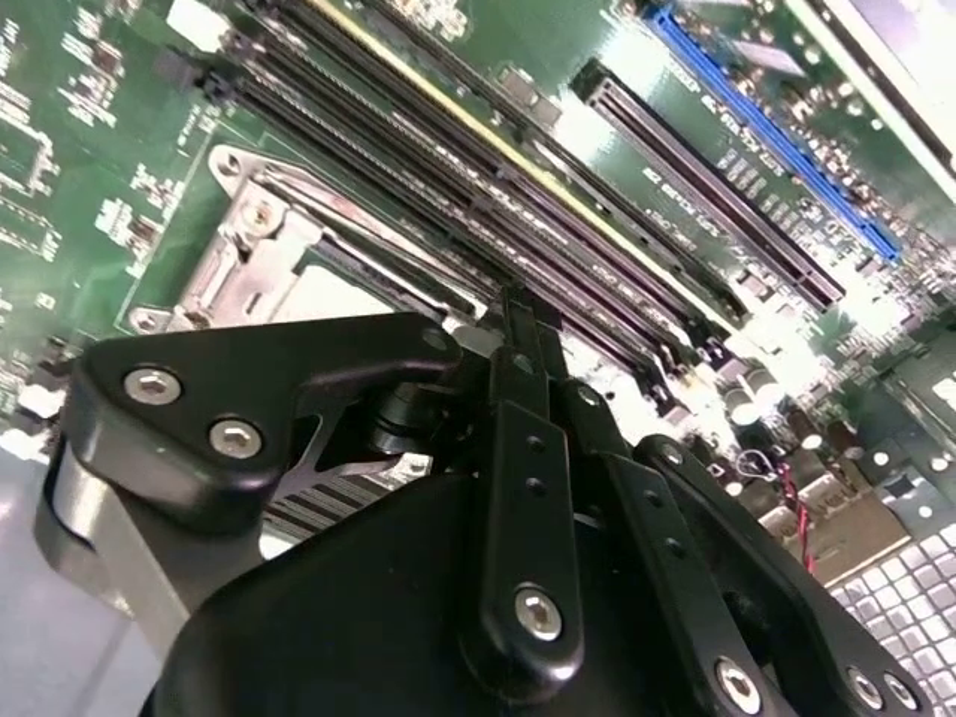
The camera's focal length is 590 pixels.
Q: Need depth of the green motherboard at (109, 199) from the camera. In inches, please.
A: Approximately 5.9 inches.
